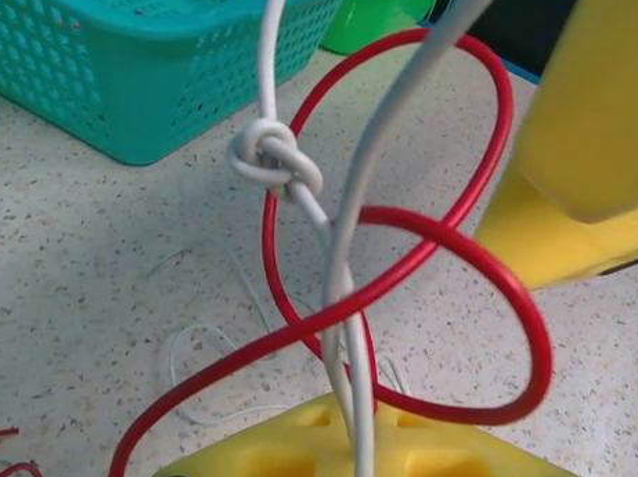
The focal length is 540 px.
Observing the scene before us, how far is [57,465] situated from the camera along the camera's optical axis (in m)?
0.19

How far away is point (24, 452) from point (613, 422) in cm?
25.3

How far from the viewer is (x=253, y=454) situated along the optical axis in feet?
0.24

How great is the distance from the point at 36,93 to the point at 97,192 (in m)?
0.07

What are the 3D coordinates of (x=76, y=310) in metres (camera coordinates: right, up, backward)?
(-0.102, -0.030, -0.235)

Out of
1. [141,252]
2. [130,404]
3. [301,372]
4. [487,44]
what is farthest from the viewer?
[487,44]

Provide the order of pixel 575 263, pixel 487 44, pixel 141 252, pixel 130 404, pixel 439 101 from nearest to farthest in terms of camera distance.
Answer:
pixel 575 263 → pixel 130 404 → pixel 141 252 → pixel 439 101 → pixel 487 44

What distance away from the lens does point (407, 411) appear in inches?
3.15

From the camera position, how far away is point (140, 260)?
0.863 feet

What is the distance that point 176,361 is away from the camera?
0.23 metres

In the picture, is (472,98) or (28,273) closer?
(28,273)

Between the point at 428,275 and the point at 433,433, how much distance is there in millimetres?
231

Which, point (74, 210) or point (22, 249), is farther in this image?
point (74, 210)

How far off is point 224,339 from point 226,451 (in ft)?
0.56

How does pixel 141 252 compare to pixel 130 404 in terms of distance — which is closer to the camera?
pixel 130 404

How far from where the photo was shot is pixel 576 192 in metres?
0.06

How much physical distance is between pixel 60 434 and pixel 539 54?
597 millimetres

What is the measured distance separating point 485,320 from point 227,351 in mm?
138

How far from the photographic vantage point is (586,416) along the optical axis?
0.25 metres

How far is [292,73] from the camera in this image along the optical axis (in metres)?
0.41

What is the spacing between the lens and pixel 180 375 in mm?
225

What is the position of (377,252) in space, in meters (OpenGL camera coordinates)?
(0.033, -0.008, -0.306)

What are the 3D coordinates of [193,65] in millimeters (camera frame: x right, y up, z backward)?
(-61, 84, -263)
